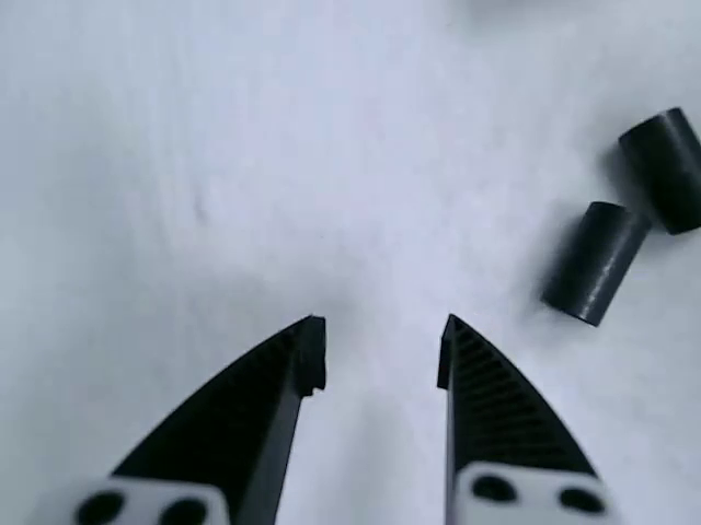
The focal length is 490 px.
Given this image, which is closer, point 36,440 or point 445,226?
point 445,226

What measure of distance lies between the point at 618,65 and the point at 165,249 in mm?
166

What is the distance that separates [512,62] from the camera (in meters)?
0.16

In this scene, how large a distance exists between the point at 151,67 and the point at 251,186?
0.206 feet

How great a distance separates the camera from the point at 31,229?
0.647ft

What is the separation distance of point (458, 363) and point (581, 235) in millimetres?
61

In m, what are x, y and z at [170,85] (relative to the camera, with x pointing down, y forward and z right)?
(-0.067, 0.188, -0.068)

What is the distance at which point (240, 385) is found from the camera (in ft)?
0.34

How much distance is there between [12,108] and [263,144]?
11.1 cm

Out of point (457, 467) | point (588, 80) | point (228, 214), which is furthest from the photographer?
point (228, 214)

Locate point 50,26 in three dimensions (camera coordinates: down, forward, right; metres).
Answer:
(-0.095, 0.200, -0.121)

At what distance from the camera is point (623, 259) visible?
0.461 ft

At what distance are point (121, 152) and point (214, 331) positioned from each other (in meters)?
0.08

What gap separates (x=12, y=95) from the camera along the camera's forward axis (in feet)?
0.66

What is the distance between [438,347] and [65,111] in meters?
0.17

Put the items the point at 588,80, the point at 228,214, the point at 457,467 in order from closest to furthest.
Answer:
the point at 457,467 < the point at 588,80 < the point at 228,214

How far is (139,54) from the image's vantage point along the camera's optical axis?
0.627 feet

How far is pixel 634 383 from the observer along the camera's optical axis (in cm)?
15.0

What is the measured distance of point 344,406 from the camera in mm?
167

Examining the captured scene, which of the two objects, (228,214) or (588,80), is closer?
(588,80)

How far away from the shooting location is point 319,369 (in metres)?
0.12

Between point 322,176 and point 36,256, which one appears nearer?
point 322,176

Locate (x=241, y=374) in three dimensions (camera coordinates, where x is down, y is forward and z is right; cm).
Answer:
(2.5, 10.8, -2.4)
